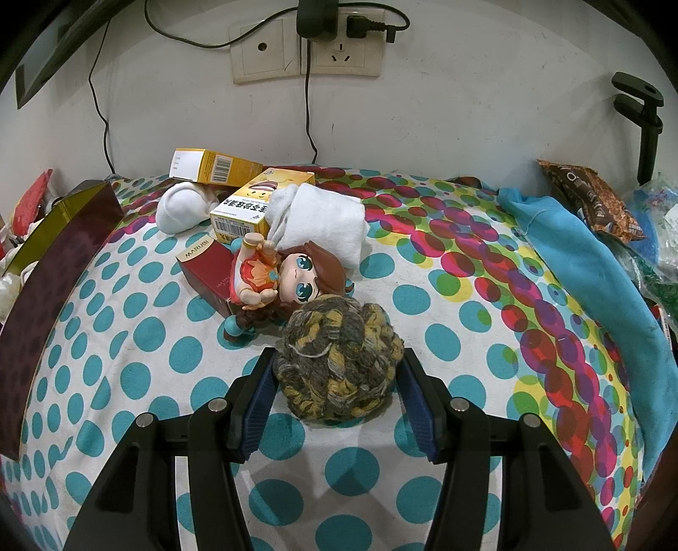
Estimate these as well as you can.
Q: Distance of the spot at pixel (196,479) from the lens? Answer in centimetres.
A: About 4.5 cm.
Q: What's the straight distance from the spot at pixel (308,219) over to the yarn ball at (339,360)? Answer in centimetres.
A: About 10.7 cm.
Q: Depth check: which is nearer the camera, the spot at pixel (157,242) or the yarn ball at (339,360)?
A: The yarn ball at (339,360).
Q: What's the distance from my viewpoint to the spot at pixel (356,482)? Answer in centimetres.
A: About 10.6 cm.
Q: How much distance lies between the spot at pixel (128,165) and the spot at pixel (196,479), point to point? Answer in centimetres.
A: About 51.8 cm.
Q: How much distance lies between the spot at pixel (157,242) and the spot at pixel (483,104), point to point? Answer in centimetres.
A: About 43.1 cm.
